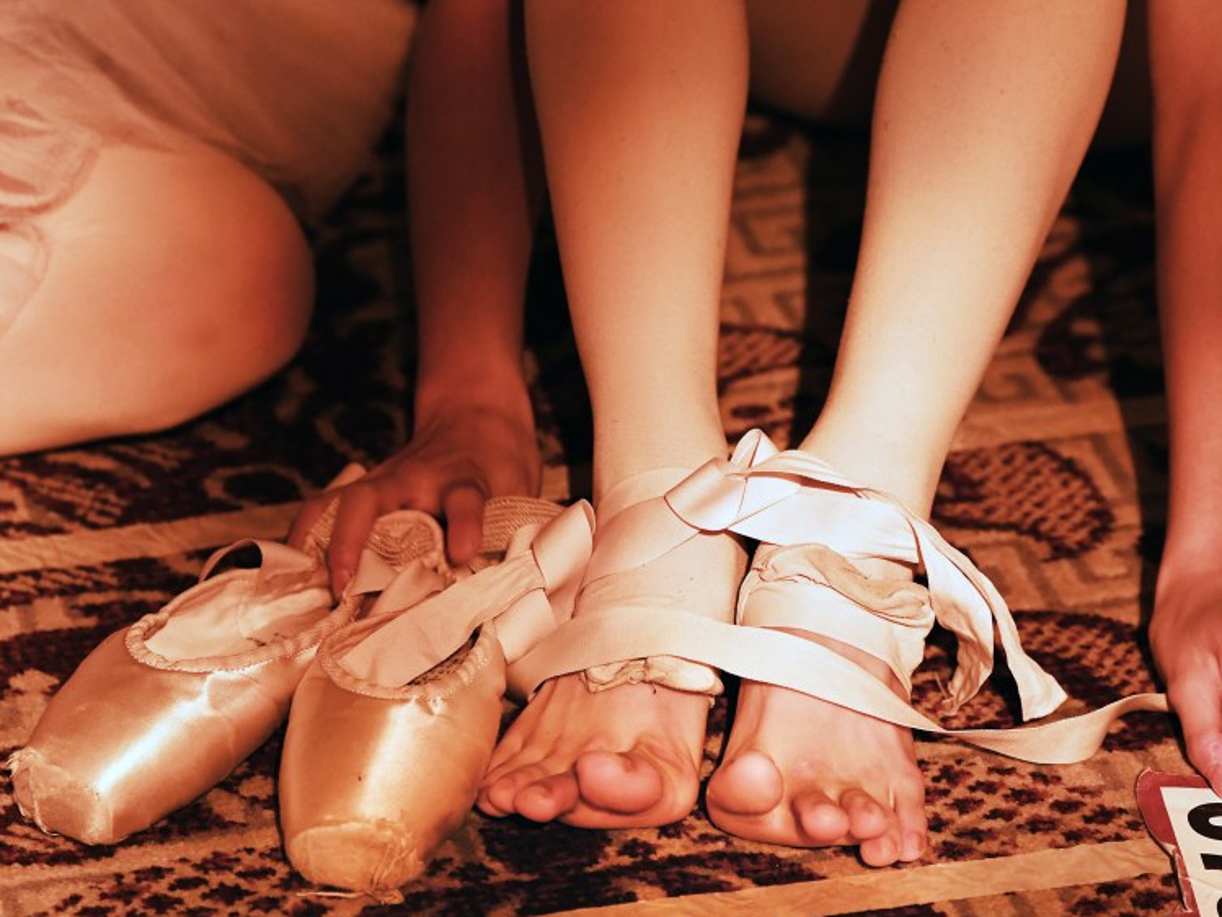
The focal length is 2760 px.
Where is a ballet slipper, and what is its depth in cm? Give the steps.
Location: (203, 682)
Opposite edges: (23, 813), (425, 514)
Apparent size = √((425 - 23)² + (813 - 514)²) = 501 px
True size ≈ 20.9 cm
Distance from the camera = focal length × true size / apparent size = 2760 × 20.9 / 501 = 115.1 cm
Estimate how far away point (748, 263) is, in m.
1.551
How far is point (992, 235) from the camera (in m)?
1.196
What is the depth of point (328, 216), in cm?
160.8
